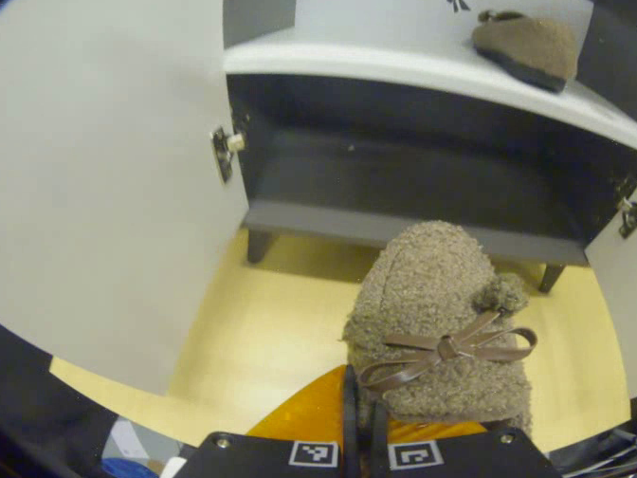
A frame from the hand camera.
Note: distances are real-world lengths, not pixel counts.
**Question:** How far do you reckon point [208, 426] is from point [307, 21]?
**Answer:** Roughly 62.4 cm

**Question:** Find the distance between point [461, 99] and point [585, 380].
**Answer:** Roughly 47.9 cm

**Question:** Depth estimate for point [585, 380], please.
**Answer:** Roughly 23.0 cm

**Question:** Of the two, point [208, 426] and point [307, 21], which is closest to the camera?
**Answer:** Point [208, 426]

